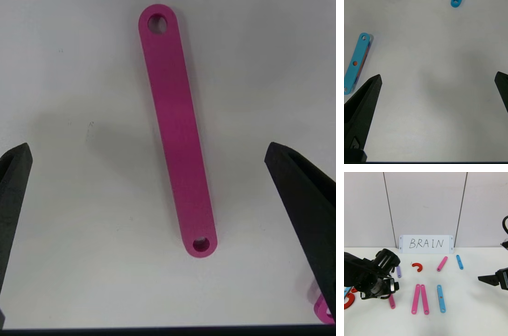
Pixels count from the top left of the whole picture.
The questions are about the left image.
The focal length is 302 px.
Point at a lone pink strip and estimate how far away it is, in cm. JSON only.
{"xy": [177, 135], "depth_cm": 14.9}
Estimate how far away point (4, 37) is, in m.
0.14
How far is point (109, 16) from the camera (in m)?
0.14
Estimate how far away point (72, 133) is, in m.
0.15
